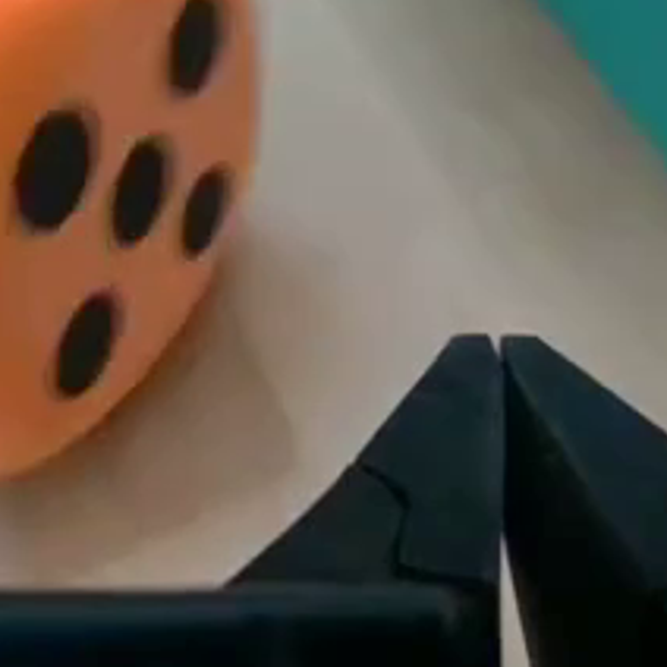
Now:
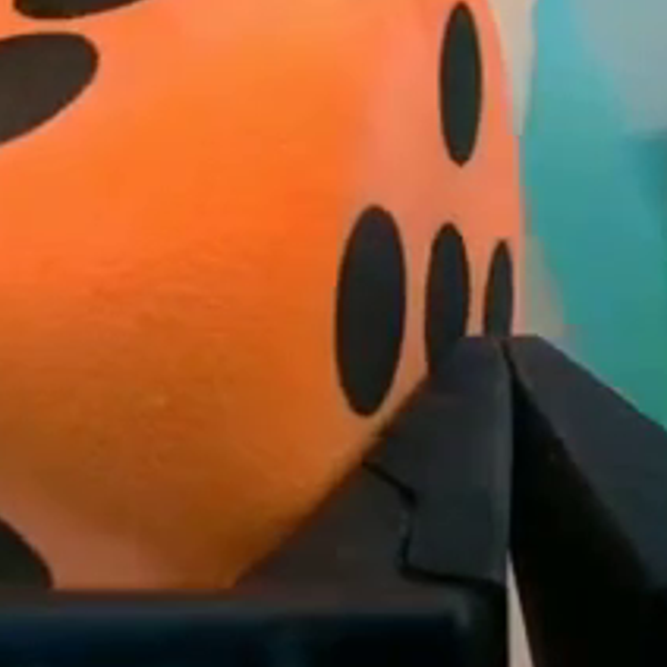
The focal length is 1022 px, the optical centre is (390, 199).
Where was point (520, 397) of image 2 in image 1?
on the gripper
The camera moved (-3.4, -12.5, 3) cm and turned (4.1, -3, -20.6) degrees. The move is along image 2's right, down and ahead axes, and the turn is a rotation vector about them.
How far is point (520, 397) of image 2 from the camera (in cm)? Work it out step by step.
In image 1: it moves with the camera, so can't triangulate
Estimated depth ≈ 8.9 cm
